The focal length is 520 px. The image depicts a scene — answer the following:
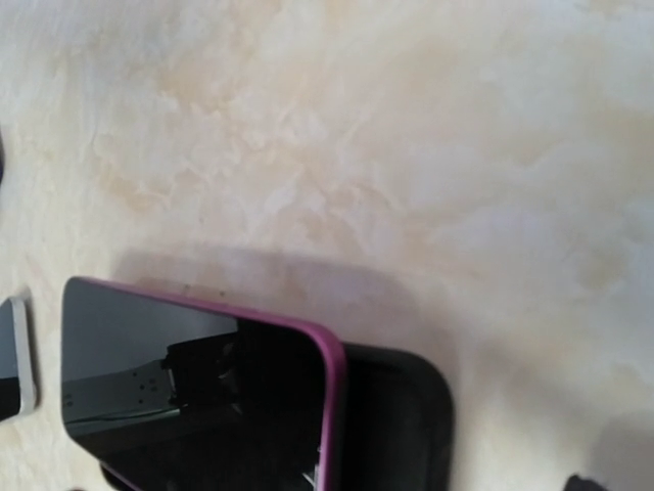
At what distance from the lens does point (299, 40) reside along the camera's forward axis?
158 mm

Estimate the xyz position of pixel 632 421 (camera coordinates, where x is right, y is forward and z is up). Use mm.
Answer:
(63, 93, -36)

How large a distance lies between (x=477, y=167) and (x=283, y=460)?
0.281ft

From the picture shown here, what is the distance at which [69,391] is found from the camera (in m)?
0.20

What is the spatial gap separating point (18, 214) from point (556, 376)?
1.057 ft

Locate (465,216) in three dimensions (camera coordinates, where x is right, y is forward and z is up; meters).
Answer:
(0.034, 0.120, 0.007)

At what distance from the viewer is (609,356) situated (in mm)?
97

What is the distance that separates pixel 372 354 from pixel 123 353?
0.10m

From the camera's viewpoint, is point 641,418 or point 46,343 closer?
point 641,418

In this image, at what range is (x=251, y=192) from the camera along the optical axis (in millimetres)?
167

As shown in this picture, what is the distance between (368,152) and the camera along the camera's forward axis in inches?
5.47

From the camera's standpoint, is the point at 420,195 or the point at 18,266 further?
the point at 18,266

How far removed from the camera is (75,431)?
196 mm

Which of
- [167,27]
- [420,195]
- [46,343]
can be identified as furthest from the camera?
[46,343]

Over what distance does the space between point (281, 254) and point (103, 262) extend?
0.11 m

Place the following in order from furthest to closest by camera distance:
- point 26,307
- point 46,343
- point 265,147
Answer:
point 26,307 → point 46,343 → point 265,147

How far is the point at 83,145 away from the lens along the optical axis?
251 mm

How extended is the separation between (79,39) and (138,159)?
11.5cm

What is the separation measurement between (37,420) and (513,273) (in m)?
0.28

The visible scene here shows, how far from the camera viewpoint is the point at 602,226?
100 mm

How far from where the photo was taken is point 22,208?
0.30 meters

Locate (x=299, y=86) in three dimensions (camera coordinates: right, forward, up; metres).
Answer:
(-0.007, 0.157, 0.049)
